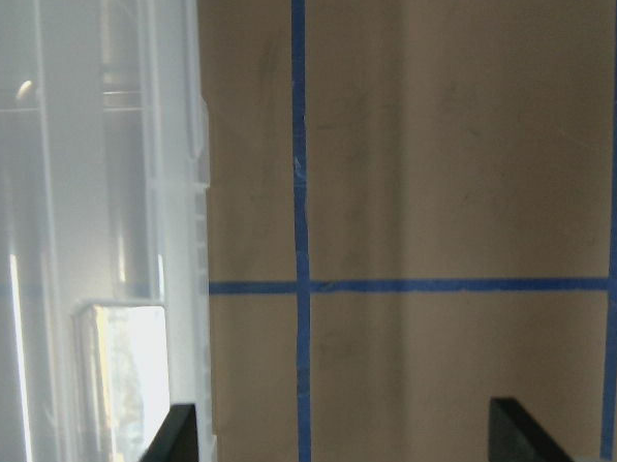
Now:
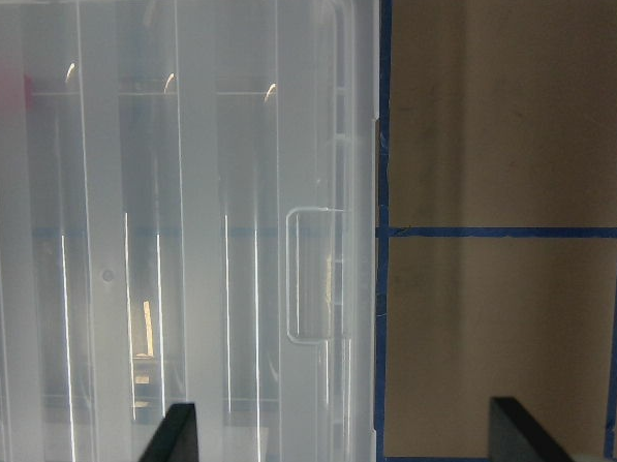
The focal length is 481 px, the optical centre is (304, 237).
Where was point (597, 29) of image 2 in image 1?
[575, 18]
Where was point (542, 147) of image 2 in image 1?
[506, 174]
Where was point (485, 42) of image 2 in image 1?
[428, 38]
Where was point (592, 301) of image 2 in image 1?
[576, 371]
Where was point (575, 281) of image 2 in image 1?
[552, 346]
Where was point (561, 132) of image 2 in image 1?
[531, 154]
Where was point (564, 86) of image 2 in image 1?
[534, 94]
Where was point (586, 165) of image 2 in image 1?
[564, 197]
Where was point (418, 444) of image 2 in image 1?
out of view
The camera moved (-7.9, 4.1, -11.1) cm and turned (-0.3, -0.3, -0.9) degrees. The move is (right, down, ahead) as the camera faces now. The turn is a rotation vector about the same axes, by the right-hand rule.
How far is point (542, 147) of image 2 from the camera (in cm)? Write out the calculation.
Same point in image 1: (506, 174)
Lens distortion: small
Without the rotation = (506, 174) rotated by (0.3, 0.3, 0.9) degrees = (510, 175)
Parallax in x = 510 - 542 = -32 px
Pixels from centre = 510 - 304 = 206 px
Depth = (focal length * move right - pixels from centre * move ahead) / parallax = (481 * (-7.9) - 206 * (-11.1)) / (-32) = (-3799.9 - (-2286.6)) / (-32) = -1513.3 / (-32) = 47.3 cm
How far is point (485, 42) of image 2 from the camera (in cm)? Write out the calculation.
Same point in image 1: (428, 38)
Lens distortion: small
Without the rotation = (428, 38) rotated by (0.3, 0.3, 0.9) degrees = (434, 37)
Parallax in x = 434 - 485 = -51 px
Pixels from centre = 434 - 304 = 130 px
Depth = (focal length * move right - pixels from centre * move ahead) / parallax = (481 * (-7.9) - 130 * (-11.1)) / (-51) = (-3799.9 - (-1443)) / (-51) = -2356.9 / (-51) = 46.2 cm
